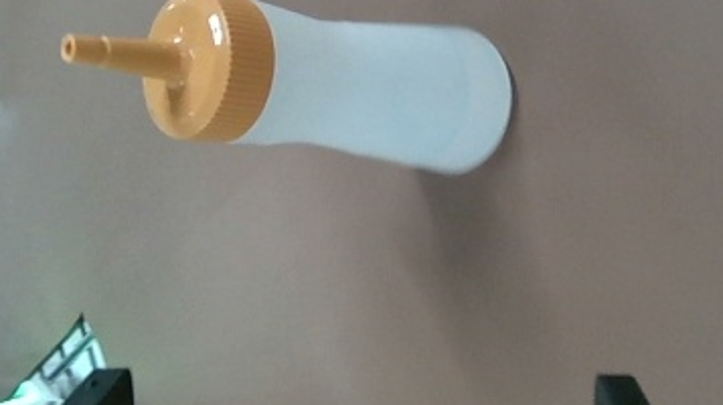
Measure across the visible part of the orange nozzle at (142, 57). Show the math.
True size ≈ 3.9 cm
Edges: (64, 40), (187, 67)
Apparent size = √((187 - 64)² + (67 - 40)²) = 126 px
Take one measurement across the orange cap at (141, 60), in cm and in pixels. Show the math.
True size ≈ 6.6 cm
Edges: (62, 56), (273, 68)
Apparent size = √((273 - 62)² + (68 - 56)²) = 211 px
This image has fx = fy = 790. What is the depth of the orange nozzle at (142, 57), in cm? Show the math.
Depth = focal length · true size / apparent size = 790 · 3.9 / 126 = 24.5 cm
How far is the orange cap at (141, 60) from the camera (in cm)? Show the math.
Depth = focal length · true size / apparent size = 790 · 6.6 / 211 = 24.7 cm
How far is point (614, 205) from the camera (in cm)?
32.9
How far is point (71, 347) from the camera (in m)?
0.606
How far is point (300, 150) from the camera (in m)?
0.457
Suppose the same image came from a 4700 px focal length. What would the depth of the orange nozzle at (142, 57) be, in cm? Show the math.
Depth = focal length · true size / apparent size = 4700 · 3.9 / 126 = 145.5 cm
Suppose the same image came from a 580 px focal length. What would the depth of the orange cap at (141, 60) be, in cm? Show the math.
Depth = focal length · true size / apparent size = 580 · 6.6 / 211 = 18.1 cm
